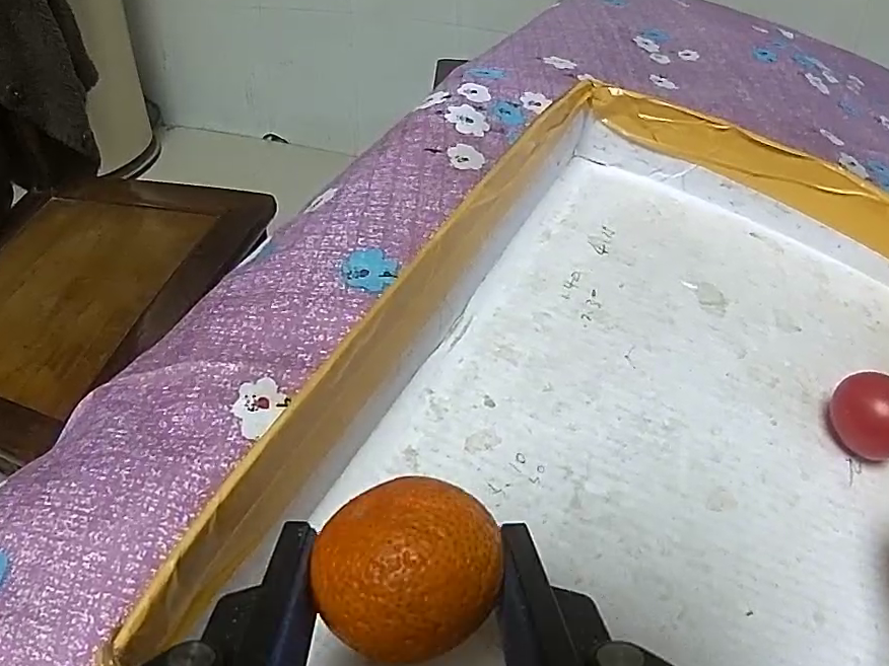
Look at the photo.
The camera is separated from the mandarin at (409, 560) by 0.095 m.
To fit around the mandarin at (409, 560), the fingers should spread 0.033 m.
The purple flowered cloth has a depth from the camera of 0.142 m.
